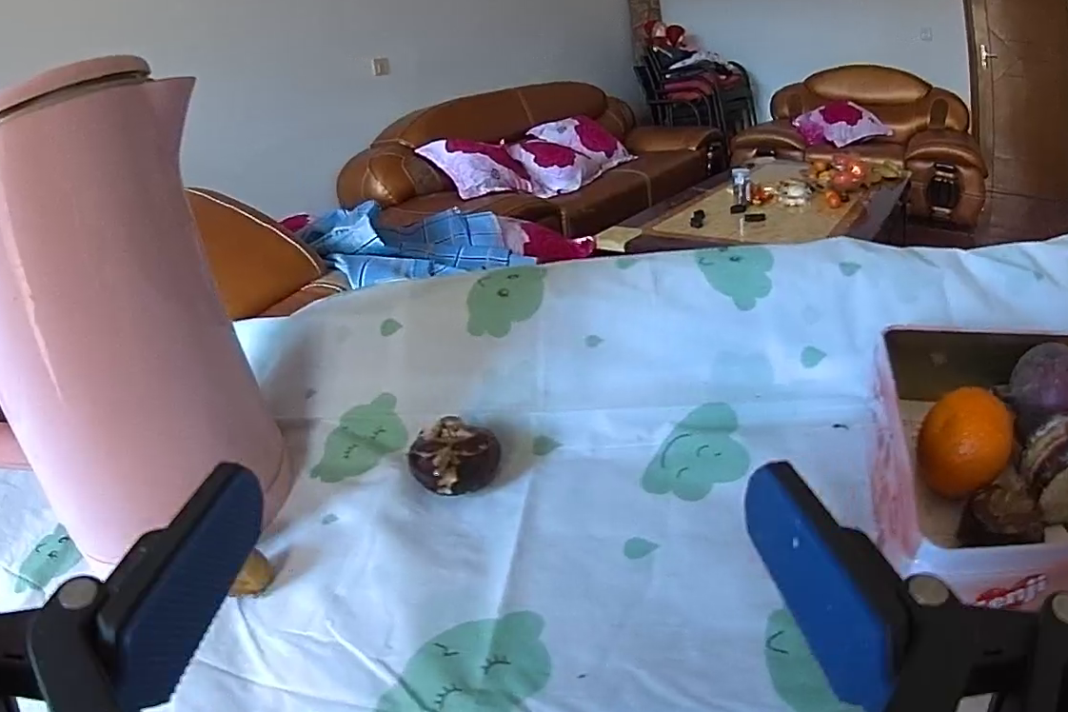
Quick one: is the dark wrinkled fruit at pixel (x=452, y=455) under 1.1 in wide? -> no
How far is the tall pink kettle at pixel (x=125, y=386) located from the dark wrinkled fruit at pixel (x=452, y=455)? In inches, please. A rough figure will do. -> 6
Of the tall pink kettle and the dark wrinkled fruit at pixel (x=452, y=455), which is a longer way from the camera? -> dark wrinkled fruit
